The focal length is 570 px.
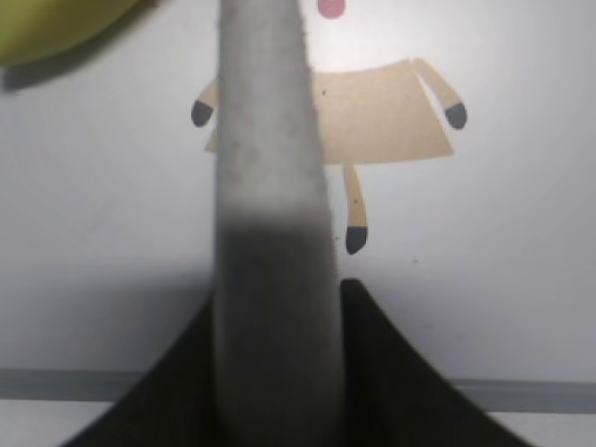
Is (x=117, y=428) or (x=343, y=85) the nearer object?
(x=117, y=428)

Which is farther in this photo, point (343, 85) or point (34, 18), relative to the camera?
point (343, 85)

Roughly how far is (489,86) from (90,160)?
3.81 inches

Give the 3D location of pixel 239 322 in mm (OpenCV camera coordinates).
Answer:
(-8, 14, 81)

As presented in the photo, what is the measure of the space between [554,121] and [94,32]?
0.104m

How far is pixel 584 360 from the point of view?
0.138m

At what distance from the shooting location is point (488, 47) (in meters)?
0.132

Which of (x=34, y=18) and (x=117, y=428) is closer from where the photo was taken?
(x=117, y=428)

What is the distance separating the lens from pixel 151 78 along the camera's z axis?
0.138 metres

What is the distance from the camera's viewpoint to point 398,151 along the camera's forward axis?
13.6 centimetres

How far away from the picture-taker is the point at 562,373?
0.139 meters

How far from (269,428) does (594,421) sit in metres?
0.102

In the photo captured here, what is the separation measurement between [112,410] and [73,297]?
0.076m

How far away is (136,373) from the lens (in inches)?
5.76

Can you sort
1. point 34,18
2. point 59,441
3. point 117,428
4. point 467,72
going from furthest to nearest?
point 59,441 → point 467,72 → point 34,18 → point 117,428

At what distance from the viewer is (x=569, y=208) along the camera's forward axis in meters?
0.135

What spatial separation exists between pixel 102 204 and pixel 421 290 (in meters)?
0.081

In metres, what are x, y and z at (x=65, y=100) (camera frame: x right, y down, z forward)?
(-0.057, -0.030, 0.141)

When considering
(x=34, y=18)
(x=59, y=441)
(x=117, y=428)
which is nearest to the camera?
(x=117, y=428)

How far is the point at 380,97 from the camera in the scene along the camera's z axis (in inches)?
5.31

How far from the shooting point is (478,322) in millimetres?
139

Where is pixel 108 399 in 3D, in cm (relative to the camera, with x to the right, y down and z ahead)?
(-4.8, 4.5, 14.8)
